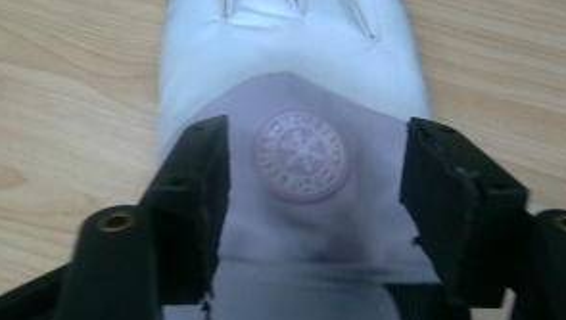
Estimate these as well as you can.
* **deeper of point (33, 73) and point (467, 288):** Point (33, 73).
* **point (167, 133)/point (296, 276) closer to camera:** Point (296, 276).
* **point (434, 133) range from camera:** 91 millimeters.
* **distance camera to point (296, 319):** 96 millimeters.
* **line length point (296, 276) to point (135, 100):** 118 millimeters.
